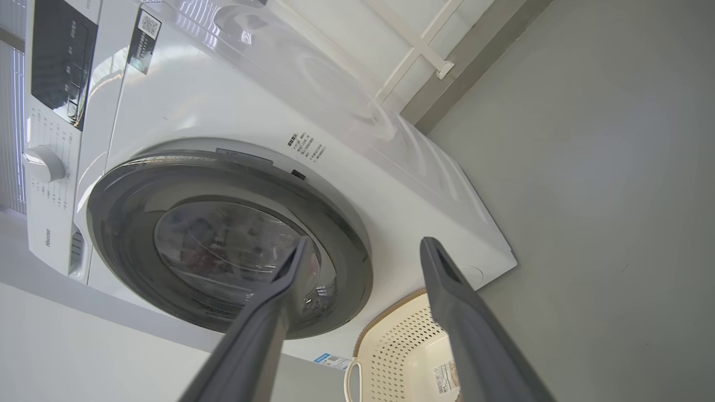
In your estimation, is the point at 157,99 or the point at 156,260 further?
the point at 156,260

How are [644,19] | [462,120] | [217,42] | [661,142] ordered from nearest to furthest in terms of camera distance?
1. [217,42]
2. [661,142]
3. [644,19]
4. [462,120]

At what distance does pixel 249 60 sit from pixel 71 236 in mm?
481

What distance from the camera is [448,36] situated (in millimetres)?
1192

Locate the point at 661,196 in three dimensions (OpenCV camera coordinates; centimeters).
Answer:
(48.7, -4.3, 41.3)

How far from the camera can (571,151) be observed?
23.36 inches

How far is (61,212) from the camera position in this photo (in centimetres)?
46.2

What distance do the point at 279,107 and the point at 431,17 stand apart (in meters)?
1.109

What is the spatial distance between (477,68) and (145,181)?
1.152 metres

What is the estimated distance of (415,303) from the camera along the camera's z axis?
586mm

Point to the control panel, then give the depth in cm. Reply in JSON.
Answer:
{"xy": [62, 56], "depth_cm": 32.0}

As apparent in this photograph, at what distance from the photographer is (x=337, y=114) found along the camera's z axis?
17.80 inches

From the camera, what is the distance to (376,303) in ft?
2.016

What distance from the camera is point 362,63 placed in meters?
1.208

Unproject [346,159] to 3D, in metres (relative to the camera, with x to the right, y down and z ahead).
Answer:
(-0.016, -0.093, 0.399)

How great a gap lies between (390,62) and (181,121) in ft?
3.562

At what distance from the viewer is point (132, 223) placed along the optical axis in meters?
0.430

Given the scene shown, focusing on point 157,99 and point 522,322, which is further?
point 522,322

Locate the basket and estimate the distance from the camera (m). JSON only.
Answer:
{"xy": [397, 354], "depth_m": 0.678}
